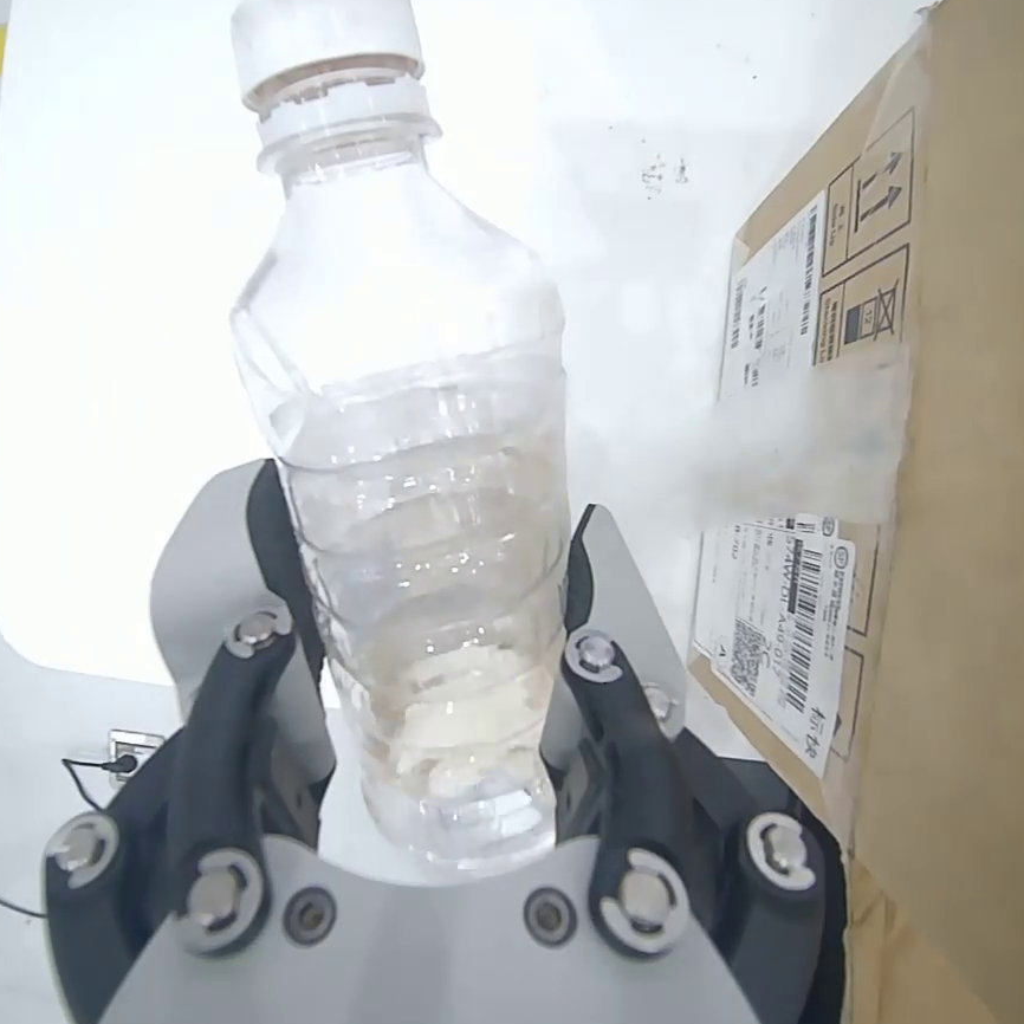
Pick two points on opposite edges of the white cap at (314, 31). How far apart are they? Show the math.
Physical size ≈ 3.1 cm
Opposite edges: (234, 43), (414, 18)
Apparent size = √((414 − 234)² + (43 − 18)²) = 182 px
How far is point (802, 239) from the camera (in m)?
0.204
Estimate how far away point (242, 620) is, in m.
0.094
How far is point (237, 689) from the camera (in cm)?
8.3
